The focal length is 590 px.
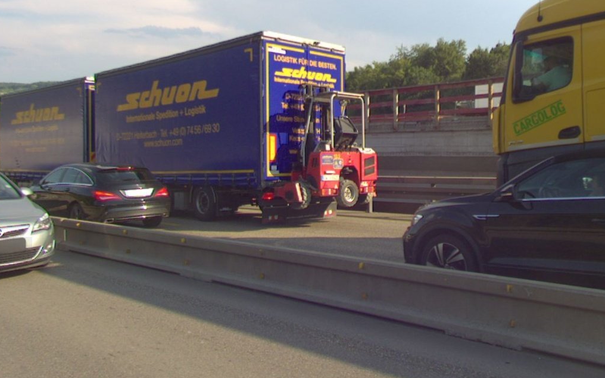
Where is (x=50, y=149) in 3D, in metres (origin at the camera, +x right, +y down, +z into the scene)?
(-8.40, -1.33, 20.73)

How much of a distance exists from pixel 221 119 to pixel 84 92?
710 centimetres

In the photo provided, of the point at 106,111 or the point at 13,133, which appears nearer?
the point at 106,111

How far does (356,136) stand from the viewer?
1257 centimetres

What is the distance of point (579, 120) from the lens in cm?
747

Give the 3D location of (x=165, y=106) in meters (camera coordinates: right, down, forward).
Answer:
(-3.44, -2.05, 15.30)

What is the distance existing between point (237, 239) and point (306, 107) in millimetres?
3458

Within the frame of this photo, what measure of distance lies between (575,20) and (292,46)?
6.72m

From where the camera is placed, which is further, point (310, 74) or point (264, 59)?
point (310, 74)

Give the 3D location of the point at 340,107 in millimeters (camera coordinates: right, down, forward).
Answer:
(885, -1839, 13669)

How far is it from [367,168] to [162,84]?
5.95 metres

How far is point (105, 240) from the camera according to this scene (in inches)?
368

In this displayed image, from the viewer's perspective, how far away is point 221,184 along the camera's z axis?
44.5 ft

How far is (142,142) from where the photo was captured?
1623 cm

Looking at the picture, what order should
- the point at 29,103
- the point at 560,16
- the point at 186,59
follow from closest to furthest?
the point at 560,16, the point at 186,59, the point at 29,103

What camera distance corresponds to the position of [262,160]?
495 inches

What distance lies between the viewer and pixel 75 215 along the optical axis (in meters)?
12.3

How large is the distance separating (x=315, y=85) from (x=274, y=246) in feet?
16.1

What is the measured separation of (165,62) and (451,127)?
373 inches

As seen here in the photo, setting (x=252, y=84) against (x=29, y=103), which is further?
(x=29, y=103)

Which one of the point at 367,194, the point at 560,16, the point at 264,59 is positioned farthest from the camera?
the point at 367,194

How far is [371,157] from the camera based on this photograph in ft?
42.2

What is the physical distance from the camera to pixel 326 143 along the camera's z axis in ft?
42.2
